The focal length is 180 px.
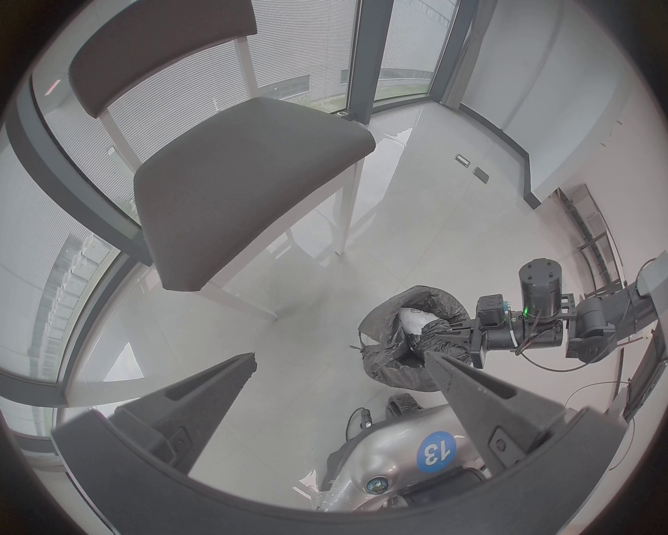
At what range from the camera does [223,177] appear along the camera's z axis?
0.197 meters

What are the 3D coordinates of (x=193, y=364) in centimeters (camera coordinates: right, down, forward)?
(-47.8, 32.8, 47.7)

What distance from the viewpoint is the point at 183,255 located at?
6.26 inches

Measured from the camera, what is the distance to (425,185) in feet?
2.749

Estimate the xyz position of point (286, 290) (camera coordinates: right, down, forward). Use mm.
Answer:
(-158, 74, 599)

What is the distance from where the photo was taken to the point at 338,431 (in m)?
0.445

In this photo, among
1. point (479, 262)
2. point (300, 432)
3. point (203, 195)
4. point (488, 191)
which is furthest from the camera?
point (488, 191)

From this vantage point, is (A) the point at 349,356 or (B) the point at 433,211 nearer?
(A) the point at 349,356

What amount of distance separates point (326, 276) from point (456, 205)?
2.584 feet

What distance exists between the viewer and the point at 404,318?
0.360 m

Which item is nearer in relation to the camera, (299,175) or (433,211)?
(299,175)

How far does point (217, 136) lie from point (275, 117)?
11.0 centimetres

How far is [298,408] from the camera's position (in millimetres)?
467

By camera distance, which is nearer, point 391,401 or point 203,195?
point 203,195

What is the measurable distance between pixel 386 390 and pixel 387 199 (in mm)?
767

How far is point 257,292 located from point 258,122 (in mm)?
495

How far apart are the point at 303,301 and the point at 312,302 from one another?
0.029 m

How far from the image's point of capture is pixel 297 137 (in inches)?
9.19

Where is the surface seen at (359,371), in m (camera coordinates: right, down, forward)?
(0.085, 0.323, 0.520)

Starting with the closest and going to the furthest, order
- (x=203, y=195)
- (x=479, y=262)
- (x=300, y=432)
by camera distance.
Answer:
(x=203, y=195) < (x=300, y=432) < (x=479, y=262)

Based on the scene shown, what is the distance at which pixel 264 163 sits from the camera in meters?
0.207

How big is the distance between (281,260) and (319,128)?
1.529ft

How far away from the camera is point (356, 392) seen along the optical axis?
49.5cm
